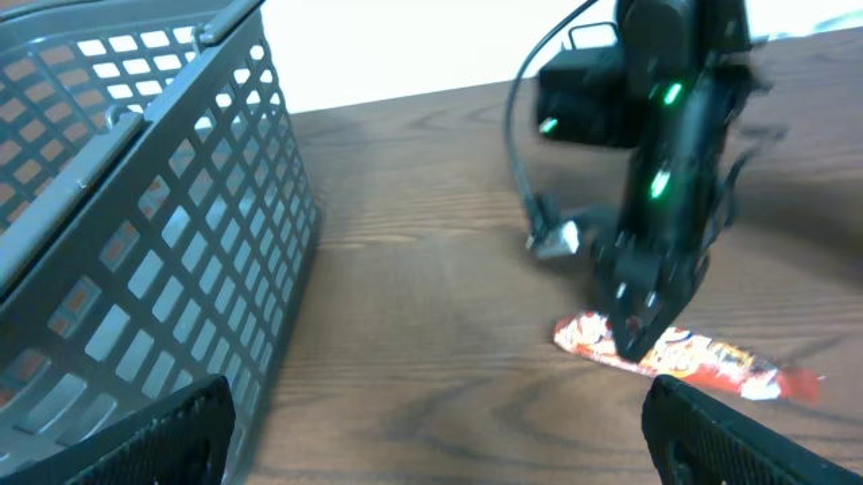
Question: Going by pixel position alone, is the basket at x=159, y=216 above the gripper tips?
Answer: yes

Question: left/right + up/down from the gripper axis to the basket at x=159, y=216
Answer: left: 15 cm, down: 2 cm

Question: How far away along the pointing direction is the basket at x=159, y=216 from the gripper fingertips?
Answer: 15 cm

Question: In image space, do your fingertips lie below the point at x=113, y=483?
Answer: no

